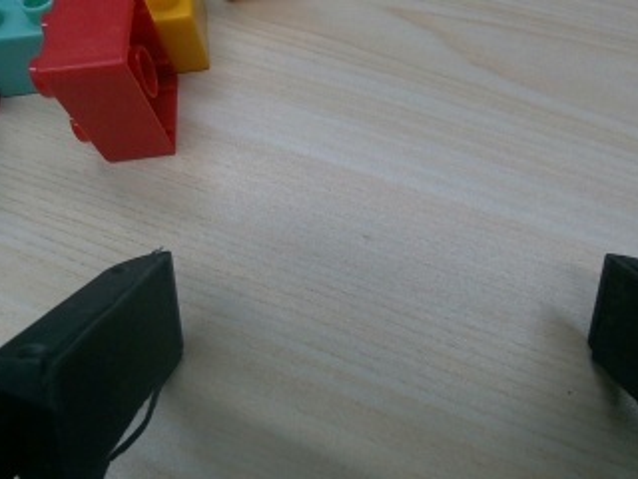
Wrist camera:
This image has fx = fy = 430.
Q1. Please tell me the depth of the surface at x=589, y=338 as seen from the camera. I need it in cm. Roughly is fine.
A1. approx. 9cm

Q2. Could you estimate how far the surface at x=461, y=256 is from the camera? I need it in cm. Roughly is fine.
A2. approx. 11cm

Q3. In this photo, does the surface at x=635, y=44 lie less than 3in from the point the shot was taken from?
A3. no

